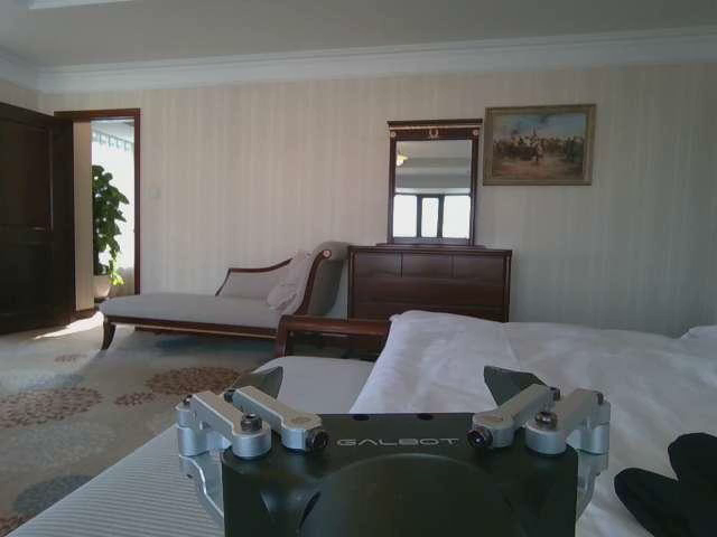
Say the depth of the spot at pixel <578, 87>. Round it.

Around 323 centimetres

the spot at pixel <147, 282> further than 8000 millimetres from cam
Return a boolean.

False

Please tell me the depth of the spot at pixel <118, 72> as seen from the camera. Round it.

Around 394 centimetres

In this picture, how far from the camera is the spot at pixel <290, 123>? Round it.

Around 366 centimetres

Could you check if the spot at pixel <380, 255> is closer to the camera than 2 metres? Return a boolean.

False

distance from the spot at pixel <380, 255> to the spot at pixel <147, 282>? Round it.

Around 225 centimetres

